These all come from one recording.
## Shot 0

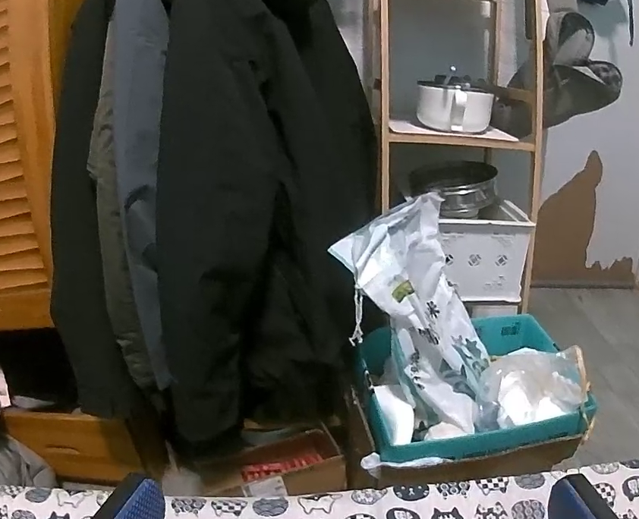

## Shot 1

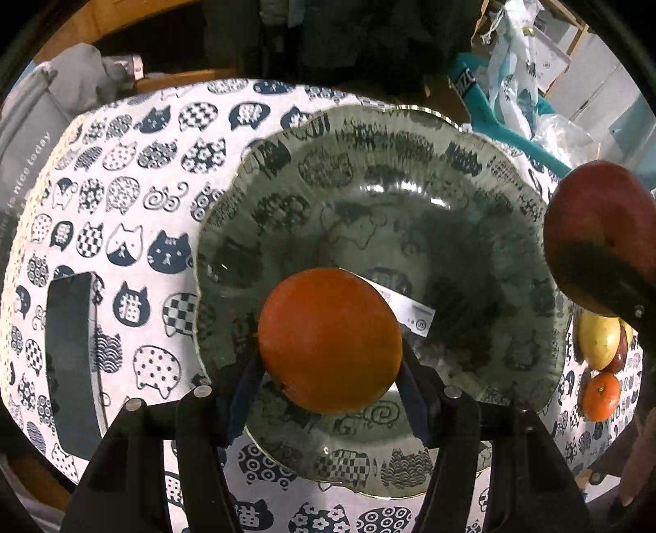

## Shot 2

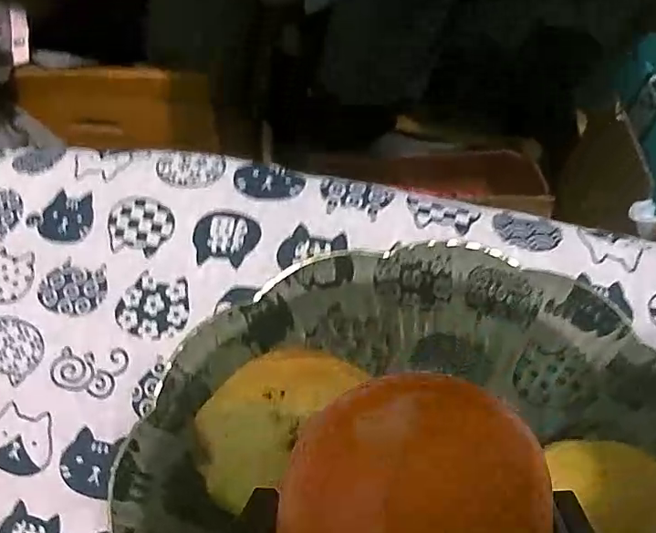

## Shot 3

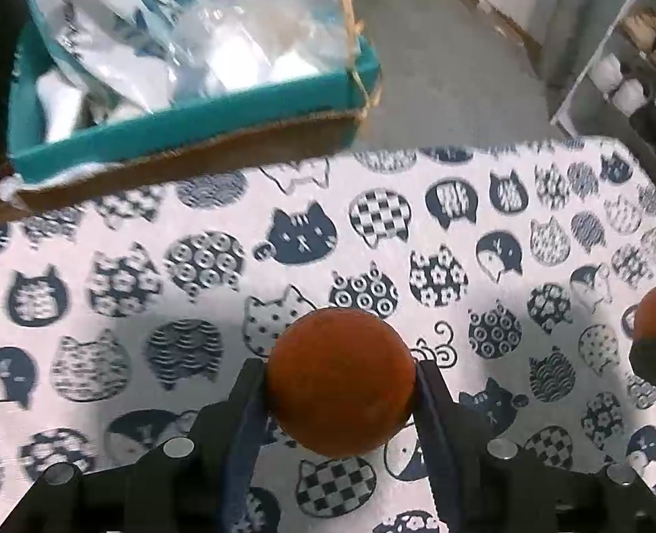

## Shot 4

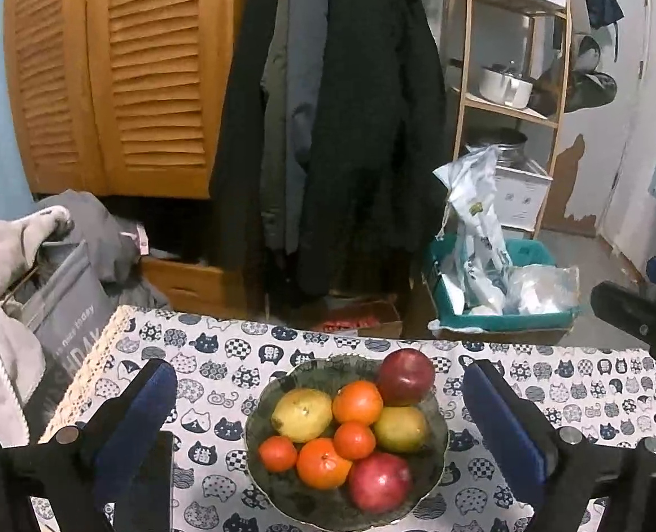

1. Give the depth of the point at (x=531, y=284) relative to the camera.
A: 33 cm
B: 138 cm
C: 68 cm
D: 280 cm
C
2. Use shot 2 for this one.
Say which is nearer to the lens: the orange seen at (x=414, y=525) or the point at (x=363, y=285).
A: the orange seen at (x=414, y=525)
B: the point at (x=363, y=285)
A
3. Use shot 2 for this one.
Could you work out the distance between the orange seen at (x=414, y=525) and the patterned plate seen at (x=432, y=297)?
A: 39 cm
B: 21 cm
B
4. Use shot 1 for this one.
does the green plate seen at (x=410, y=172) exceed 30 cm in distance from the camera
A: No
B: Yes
A
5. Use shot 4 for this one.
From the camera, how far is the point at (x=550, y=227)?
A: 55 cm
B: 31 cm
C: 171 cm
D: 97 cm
C
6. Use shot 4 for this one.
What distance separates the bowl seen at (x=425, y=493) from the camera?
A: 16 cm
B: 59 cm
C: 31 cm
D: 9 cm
C
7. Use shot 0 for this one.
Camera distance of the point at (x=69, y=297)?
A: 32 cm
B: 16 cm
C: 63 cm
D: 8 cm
C
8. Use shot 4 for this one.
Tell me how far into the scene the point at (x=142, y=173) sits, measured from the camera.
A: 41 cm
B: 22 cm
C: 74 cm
C
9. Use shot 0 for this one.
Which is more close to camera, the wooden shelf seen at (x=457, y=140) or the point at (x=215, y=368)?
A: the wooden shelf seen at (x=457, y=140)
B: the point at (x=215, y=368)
B
